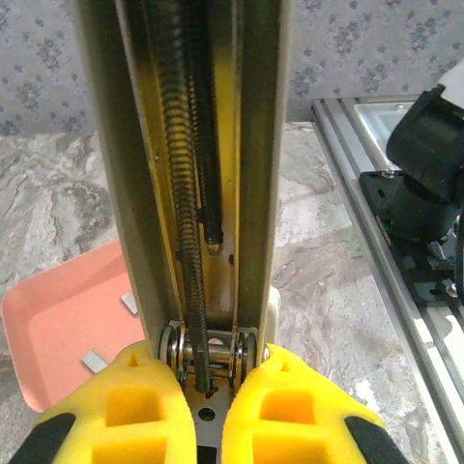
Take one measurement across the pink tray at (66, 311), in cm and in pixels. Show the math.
Real span ≈ 10.6 cm
Edge pixels: (12, 355), (123, 305)
Apparent span = √((123 − 12)² + (355 − 305)²) = 122 px
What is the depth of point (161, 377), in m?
0.075
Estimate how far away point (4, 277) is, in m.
0.405
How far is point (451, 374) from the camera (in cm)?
31.3
